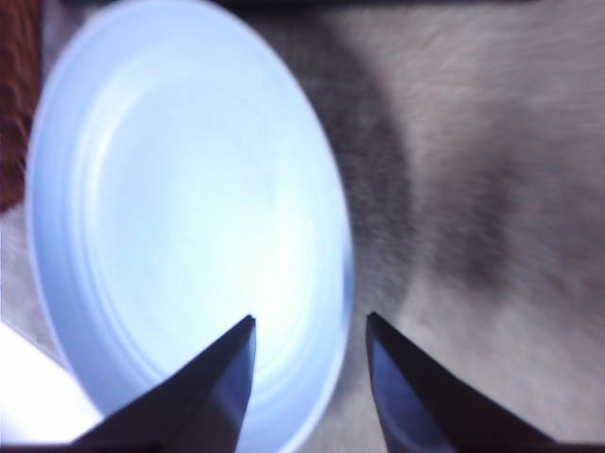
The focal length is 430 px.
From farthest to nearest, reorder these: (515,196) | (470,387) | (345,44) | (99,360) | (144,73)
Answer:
(99,360)
(144,73)
(345,44)
(515,196)
(470,387)

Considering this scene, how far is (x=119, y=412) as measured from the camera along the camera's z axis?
2.90 inches

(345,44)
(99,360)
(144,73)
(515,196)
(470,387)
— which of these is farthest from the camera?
(99,360)

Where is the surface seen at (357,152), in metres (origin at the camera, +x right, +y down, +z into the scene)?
(0.017, -0.026, 0.150)

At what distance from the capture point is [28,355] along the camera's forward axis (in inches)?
12.20

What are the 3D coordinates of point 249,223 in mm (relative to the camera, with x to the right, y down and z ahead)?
(-26, -1, 176)

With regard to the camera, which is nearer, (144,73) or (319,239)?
(319,239)

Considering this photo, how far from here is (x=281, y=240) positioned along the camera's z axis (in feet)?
0.552

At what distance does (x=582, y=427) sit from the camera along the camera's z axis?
121 mm

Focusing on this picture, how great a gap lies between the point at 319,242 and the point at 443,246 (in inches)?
1.75

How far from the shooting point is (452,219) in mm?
135

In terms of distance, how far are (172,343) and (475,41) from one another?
0.184 m

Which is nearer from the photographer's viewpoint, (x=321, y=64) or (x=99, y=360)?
(x=321, y=64)

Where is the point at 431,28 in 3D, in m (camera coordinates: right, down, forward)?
(0.037, -0.061, 0.132)

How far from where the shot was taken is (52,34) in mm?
247

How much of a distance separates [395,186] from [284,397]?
0.093 meters

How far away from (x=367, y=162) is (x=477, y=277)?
0.171 ft

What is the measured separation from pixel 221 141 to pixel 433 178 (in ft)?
0.295

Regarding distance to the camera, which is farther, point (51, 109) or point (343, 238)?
point (51, 109)

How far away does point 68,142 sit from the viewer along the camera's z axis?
0.716 ft

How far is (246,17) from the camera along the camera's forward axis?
17.1 cm

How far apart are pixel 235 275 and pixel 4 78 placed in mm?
178

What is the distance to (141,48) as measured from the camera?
18.2 centimetres
